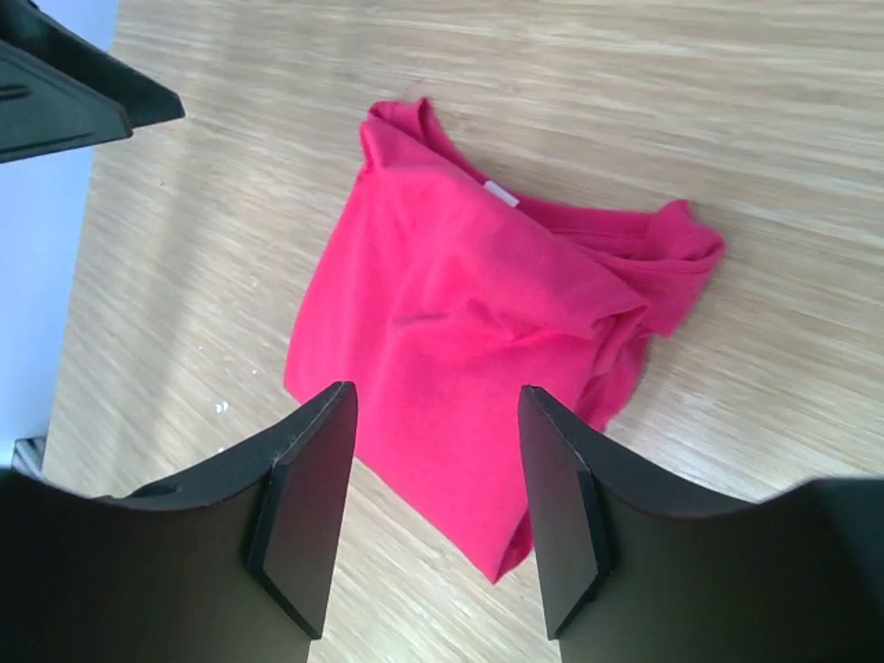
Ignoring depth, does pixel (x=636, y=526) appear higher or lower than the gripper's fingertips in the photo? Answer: lower
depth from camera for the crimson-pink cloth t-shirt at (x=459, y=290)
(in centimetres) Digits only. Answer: 26.6
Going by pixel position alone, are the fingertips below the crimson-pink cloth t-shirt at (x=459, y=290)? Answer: yes
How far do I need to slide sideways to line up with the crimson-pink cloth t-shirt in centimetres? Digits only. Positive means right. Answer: 1.0
